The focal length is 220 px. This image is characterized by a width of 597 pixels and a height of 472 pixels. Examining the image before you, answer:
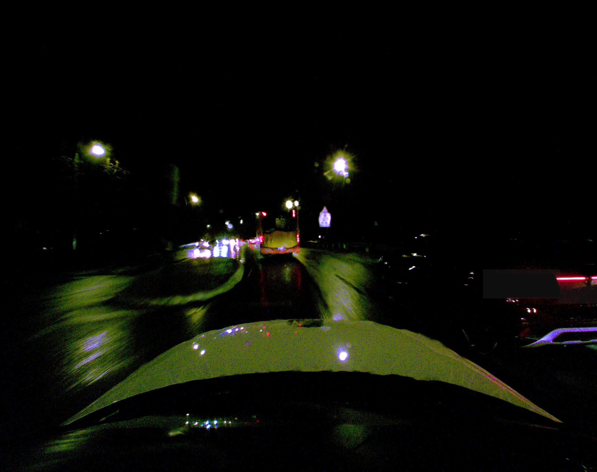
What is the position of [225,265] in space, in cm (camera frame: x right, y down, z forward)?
(-357, 143, 1034)

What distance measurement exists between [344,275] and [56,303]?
7736 millimetres

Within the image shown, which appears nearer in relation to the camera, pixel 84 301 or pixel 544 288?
pixel 544 288

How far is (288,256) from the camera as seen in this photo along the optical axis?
44.6 ft

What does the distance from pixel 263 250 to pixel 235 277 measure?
561 centimetres

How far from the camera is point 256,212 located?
520 inches

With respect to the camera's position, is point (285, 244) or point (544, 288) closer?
point (544, 288)

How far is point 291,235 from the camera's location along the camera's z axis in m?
13.6

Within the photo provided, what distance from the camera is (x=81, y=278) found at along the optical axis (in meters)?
8.78

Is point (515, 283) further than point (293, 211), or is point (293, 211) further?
point (293, 211)

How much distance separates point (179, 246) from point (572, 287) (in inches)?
282

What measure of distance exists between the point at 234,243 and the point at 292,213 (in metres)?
50.5

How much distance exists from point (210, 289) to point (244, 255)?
12.0 m

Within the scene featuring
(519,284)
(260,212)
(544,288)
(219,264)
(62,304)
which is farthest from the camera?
(260,212)

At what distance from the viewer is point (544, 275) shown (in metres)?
2.15

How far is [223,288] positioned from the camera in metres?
6.23

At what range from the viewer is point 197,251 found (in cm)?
632

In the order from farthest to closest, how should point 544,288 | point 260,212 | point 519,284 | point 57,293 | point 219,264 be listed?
point 260,212 → point 219,264 → point 57,293 → point 519,284 → point 544,288

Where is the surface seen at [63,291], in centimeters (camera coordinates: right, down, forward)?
(-688, 161, 642)

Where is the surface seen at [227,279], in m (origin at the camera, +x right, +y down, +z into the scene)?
(-2.35, 1.40, 7.00)

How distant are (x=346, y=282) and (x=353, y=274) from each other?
1.24 meters

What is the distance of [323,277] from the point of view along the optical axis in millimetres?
7876

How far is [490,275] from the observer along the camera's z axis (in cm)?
255
